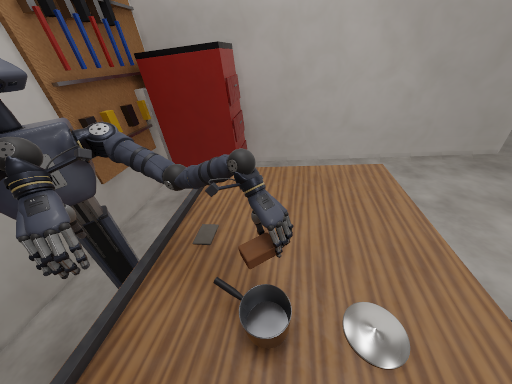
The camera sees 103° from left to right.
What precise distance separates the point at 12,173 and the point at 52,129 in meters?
0.393

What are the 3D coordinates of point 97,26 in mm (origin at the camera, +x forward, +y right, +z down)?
(1930, -1496, -1562)

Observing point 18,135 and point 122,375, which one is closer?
point 122,375

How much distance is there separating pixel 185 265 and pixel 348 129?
2.966 metres

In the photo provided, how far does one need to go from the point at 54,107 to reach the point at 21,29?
52.3 cm

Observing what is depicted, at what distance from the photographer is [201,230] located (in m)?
0.988

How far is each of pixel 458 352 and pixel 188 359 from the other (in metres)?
0.709

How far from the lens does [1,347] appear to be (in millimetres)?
1391

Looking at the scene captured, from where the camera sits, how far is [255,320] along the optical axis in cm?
63.1

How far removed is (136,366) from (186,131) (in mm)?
2590

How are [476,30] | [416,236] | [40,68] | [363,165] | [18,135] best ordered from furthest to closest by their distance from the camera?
[476,30]
[40,68]
[363,165]
[416,236]
[18,135]

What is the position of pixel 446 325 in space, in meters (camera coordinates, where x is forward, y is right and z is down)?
(0.573, 0.534, 0.374)

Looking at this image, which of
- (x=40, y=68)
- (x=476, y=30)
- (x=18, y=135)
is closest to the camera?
(x=18, y=135)

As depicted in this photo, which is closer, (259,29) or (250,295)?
(250,295)

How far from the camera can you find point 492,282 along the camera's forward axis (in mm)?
1431

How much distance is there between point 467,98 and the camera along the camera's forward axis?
2577mm

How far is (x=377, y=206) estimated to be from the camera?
1019 millimetres

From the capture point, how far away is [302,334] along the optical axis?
591mm

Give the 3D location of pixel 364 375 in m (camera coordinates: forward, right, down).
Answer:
(0.505, 0.268, 0.453)

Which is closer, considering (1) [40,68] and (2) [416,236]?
(2) [416,236]

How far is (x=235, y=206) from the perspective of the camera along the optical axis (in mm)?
1142

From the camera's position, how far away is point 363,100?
9.041 ft

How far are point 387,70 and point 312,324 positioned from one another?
3077 mm
